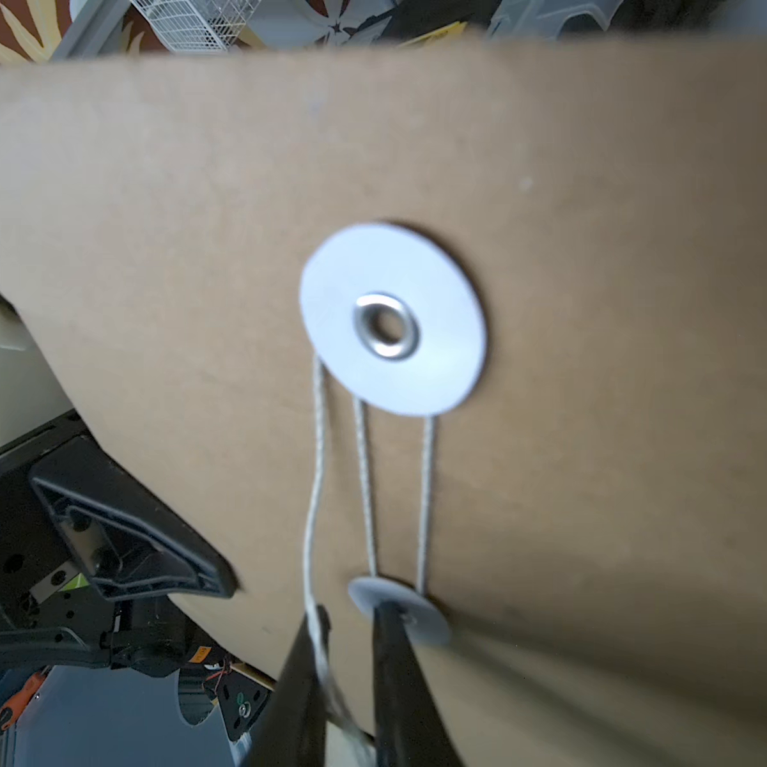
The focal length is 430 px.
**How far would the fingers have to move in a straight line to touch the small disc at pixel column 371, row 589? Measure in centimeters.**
about 1.0 cm

